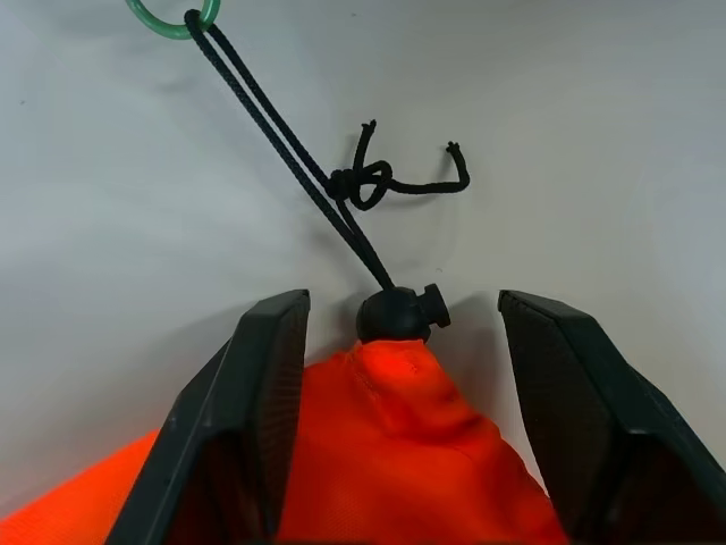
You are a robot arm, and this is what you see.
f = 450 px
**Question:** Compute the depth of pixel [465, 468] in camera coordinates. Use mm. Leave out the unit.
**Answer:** 87

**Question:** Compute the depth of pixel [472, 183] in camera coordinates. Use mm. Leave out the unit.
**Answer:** 128

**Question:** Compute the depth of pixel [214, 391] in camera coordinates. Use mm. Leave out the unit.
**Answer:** 64

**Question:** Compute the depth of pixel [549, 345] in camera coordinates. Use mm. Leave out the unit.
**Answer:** 80

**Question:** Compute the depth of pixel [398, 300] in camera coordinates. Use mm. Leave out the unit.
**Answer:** 101

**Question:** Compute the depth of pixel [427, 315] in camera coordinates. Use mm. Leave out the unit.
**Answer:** 102

